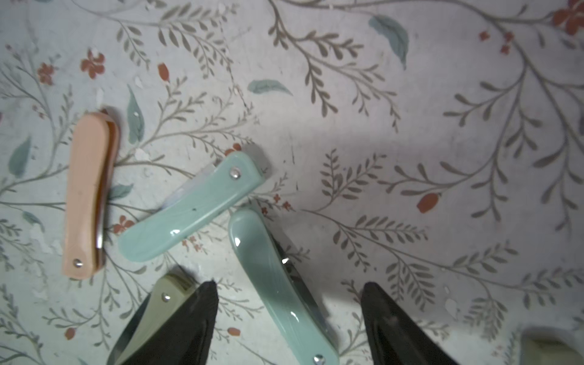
**Question:** Pushing a blind up over this picture from the bottom, which disappears first: the olive knife near x=161, y=303 or the loose peach knife near x=86, y=195?
**Answer:** the olive knife

**Question:** With sorted(objs, key=lambda o: o.x), would the olive knife near x=161, y=303 appear before or after a detection at the image's centre column?
**Answer:** before

**Question:** Annotating this image, I draw a line starting at the gripper and ending at the loose peach knife near x=86, y=195. Does it head left or right?
**Answer:** left

**Question:** Of the right or left border of the picture, which does the olive knife near x=161, y=303 sit nearer to?
**Answer:** left

